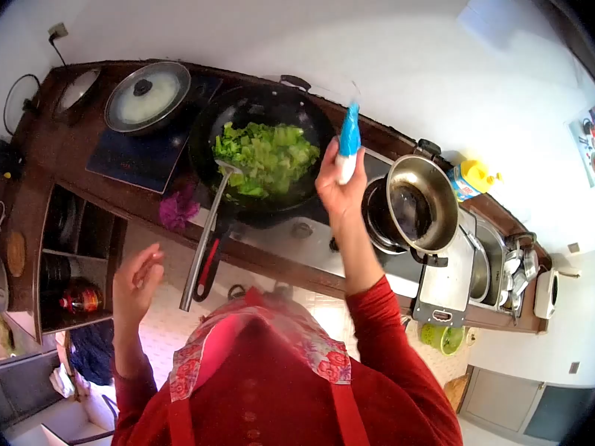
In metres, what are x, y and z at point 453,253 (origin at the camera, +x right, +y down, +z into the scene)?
(0.566, 0.110, 0.682)

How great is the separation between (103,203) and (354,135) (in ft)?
2.295

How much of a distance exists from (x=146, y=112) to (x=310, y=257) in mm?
584

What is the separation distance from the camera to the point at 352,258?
0.366 m

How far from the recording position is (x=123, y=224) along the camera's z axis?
103.5 cm

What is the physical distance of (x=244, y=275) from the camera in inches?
56.43

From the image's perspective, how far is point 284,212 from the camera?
56.7 cm

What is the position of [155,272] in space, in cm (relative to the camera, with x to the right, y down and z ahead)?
(-18.8, 6.7, 25.7)

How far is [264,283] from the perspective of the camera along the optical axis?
1.418m

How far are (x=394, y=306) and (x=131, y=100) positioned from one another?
754 millimetres

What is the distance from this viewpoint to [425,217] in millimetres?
644

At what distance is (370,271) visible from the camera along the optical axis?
36.7 cm

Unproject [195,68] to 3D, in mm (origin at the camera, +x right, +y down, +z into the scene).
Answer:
(-315, -490, 548)

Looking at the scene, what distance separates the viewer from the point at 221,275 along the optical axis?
136.6 cm

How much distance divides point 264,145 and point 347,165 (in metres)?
0.287

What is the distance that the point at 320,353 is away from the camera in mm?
236
